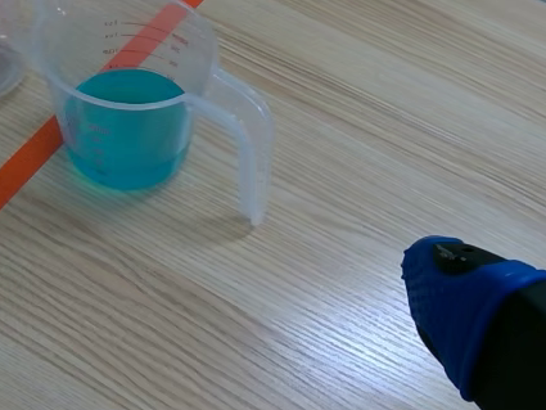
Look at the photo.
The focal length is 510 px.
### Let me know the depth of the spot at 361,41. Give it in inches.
Looks like 16.6 in.

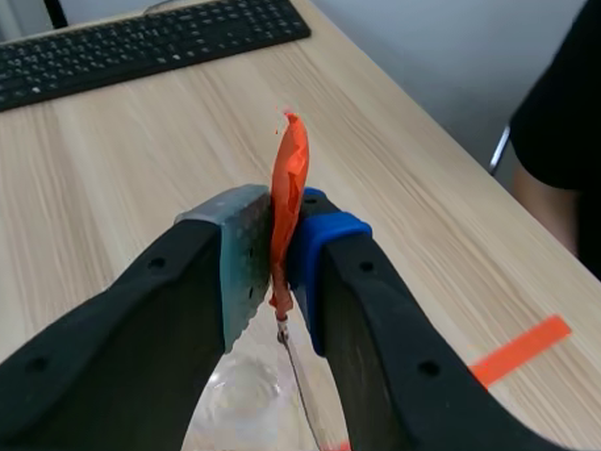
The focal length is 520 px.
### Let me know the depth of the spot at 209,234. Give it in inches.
Looks like 3.9 in.

